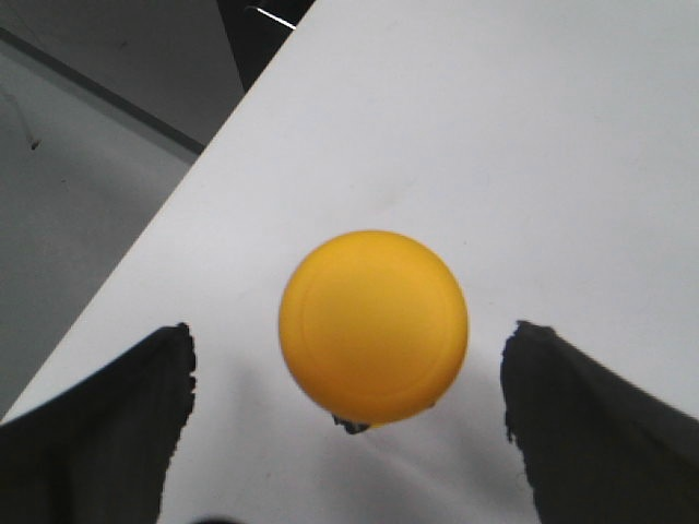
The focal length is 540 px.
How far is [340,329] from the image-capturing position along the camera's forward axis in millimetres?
108

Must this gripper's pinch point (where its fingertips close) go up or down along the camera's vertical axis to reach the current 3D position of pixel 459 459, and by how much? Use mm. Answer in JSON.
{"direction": "down", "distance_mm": 36}

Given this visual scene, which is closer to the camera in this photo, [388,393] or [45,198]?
[388,393]

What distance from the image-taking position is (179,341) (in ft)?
0.336

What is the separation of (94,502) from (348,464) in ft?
0.352

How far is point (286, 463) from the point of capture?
0.168m

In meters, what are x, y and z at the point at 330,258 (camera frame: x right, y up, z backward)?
(-0.004, -0.004, -0.114)

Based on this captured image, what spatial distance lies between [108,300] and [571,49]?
20.7 centimetres

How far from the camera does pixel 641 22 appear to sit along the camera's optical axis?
234 millimetres

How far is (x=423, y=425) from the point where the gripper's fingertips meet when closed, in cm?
6.6

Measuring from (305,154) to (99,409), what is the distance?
14.0 centimetres

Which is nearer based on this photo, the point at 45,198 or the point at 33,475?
the point at 33,475

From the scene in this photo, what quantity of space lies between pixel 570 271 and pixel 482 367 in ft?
0.157

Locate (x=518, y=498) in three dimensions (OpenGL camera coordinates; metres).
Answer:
(0.052, -0.080, -0.167)

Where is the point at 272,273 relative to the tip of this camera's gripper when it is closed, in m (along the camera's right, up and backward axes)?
(-0.027, 0.021, -0.070)

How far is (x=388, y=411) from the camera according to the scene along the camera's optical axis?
104 mm

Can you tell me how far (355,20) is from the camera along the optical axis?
0.746 feet

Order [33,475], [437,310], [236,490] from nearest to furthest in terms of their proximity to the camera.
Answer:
[33,475]
[437,310]
[236,490]

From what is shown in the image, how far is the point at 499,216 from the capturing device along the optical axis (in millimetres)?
197

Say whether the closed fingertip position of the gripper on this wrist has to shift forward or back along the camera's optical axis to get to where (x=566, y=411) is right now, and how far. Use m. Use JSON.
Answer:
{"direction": "back", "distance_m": 0.027}

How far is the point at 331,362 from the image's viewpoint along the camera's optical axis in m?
0.106

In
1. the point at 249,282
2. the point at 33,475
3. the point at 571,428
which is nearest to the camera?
the point at 33,475

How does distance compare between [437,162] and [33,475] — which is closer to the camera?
[33,475]

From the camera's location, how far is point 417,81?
0.711ft

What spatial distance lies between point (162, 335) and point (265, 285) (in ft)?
0.265

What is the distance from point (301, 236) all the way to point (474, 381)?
7.7 cm

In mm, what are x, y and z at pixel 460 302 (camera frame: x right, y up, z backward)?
(23, -13, -113)
